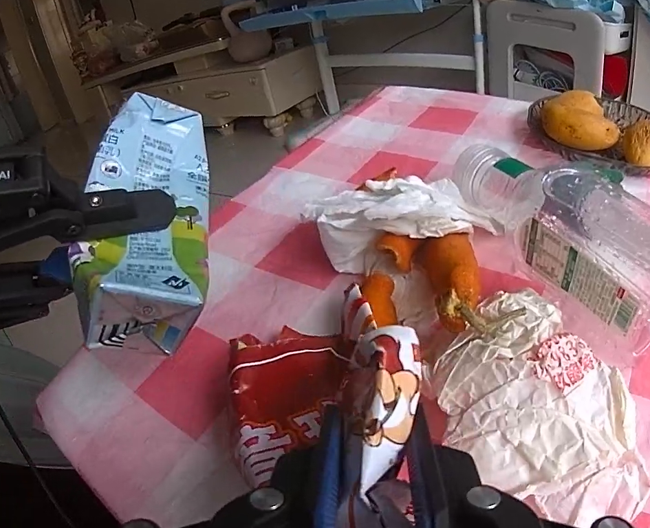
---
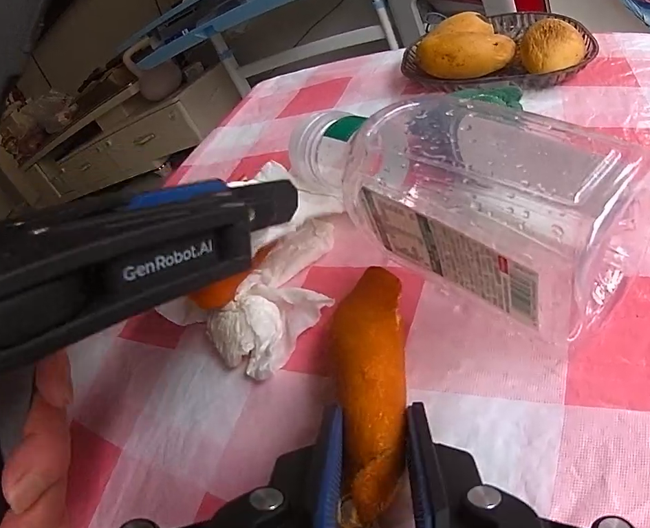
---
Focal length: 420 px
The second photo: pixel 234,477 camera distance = 13.2cm
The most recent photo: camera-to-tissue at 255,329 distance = 15.8cm
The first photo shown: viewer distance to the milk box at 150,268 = 14.5cm
